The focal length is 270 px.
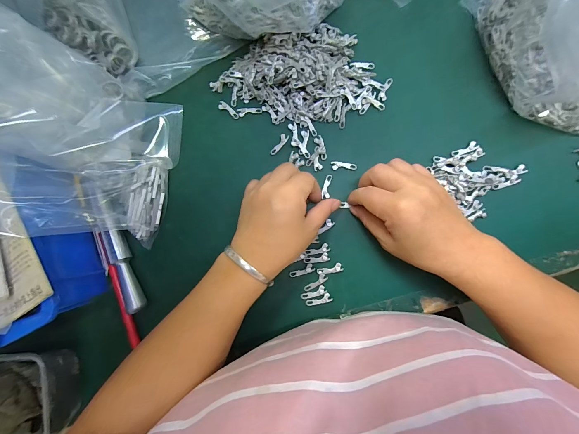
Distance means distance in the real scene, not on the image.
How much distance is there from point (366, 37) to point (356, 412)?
0.366 meters

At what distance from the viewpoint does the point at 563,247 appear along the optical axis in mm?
284

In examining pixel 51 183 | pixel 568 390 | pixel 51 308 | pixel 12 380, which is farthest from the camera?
pixel 12 380

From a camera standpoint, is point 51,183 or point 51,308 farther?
point 51,183

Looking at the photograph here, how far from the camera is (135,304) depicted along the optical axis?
301 millimetres

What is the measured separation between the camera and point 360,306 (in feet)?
0.973

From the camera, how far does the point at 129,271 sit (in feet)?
1.021

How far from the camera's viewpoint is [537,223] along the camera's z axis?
289 mm

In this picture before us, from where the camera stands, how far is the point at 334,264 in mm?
301

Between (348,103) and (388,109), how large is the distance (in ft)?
0.155

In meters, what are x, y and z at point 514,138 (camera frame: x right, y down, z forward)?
(0.247, -0.086, 0.295)

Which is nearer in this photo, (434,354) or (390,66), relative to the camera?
(434,354)

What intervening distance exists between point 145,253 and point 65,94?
0.176 m

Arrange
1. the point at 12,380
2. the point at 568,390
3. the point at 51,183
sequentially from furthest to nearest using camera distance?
the point at 12,380, the point at 51,183, the point at 568,390

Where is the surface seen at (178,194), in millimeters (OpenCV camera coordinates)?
(-134, -27, 324)

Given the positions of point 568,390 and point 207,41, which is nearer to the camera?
point 568,390

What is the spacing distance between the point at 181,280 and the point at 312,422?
0.220m

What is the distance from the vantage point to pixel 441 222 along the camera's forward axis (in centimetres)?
22.9

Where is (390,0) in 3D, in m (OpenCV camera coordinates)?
(0.118, -0.253, 0.313)

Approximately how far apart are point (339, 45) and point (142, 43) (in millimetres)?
242

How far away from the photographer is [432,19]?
1.015 feet

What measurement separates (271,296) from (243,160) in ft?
0.531

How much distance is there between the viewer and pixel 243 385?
0.185 meters
